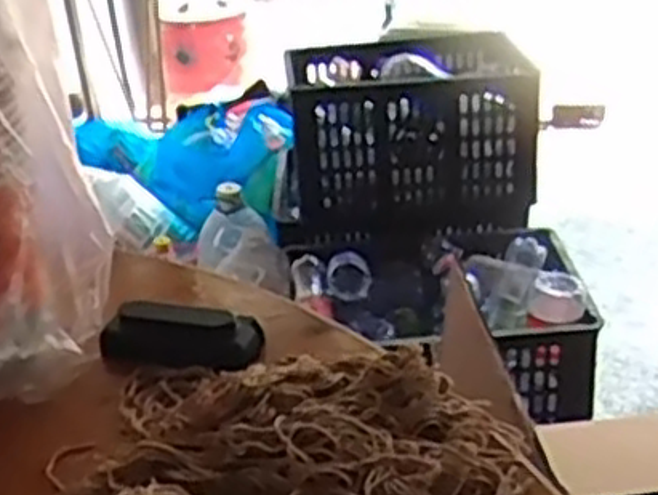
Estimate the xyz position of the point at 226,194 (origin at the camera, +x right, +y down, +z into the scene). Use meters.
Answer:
(-0.192, -0.099, 1.954)

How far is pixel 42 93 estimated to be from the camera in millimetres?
620

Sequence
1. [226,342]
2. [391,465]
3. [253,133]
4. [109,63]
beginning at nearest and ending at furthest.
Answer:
[391,465] < [226,342] < [253,133] < [109,63]

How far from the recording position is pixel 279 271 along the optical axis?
6.009 ft

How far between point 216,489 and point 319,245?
53.10 inches

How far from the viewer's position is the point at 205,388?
0.626m

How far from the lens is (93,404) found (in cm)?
66.6

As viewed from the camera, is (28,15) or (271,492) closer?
(271,492)

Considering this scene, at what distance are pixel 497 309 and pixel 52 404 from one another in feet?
3.750

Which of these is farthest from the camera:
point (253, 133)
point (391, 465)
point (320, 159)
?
point (253, 133)

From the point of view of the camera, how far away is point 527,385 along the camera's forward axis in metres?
1.638

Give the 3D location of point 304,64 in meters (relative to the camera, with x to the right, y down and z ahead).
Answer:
(-0.045, -0.344, 1.963)

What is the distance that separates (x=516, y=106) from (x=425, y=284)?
0.382 m

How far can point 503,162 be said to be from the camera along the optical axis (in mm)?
1872

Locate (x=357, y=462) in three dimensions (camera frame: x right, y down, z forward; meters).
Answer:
(0.015, 0.115, 0.550)

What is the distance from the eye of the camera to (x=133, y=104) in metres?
2.885

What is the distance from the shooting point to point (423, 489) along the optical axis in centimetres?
53.2

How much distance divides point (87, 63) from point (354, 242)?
3.998 feet

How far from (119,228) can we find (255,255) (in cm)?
44.4

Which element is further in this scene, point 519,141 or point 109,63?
point 109,63

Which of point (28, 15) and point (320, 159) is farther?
point (320, 159)

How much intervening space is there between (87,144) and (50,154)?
2.046 metres

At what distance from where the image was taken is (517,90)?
6.113ft
